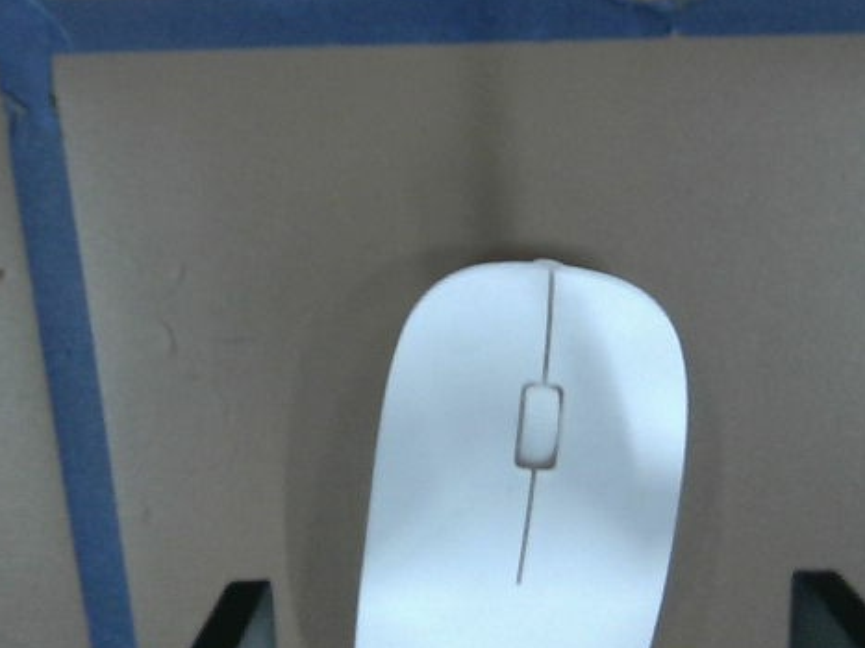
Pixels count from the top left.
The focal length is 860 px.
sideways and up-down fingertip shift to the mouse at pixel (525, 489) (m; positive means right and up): +0.00, +0.02
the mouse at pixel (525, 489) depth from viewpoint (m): 0.16
